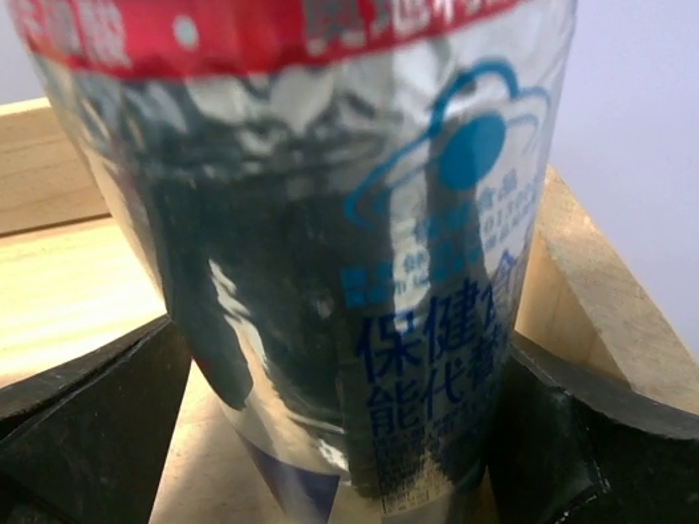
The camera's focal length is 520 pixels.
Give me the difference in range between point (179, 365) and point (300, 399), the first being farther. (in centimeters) 6.2 cm
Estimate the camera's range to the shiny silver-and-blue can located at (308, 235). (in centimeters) 5.6 cm
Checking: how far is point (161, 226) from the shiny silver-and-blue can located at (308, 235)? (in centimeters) 1.8 cm
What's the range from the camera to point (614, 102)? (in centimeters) 32.2 cm
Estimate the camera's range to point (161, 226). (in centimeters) 6.0 cm
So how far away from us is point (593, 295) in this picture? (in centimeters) 11.2 cm
